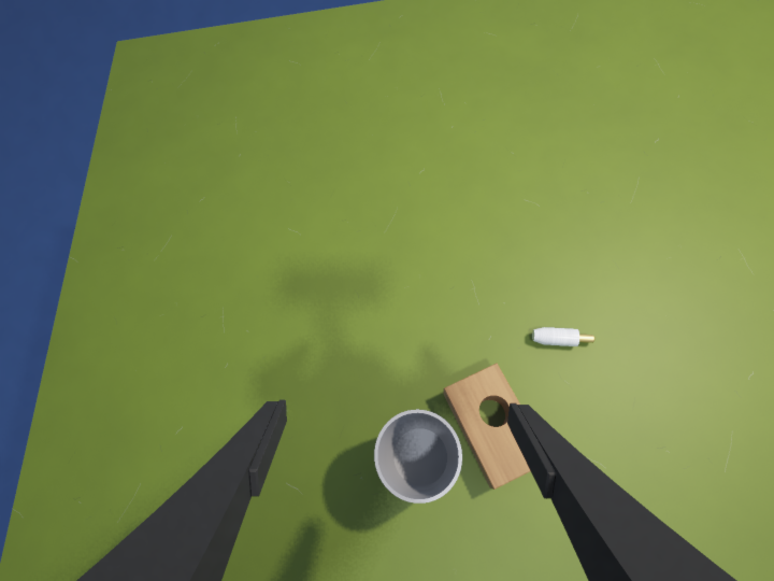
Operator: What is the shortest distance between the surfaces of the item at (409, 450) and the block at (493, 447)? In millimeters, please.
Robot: approximately 11 millimetres
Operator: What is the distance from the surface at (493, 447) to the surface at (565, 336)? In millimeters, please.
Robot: approximately 88 millimetres
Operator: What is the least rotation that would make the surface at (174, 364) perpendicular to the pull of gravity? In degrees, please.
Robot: approximately 0 deg
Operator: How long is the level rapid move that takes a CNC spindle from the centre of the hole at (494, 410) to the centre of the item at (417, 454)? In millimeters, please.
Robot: approximately 53 millimetres
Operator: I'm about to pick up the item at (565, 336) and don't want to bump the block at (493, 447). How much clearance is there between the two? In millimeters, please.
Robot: approximately 33 millimetres
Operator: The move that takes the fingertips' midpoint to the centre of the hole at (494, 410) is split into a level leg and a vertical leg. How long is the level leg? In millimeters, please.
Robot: approximately 52 millimetres
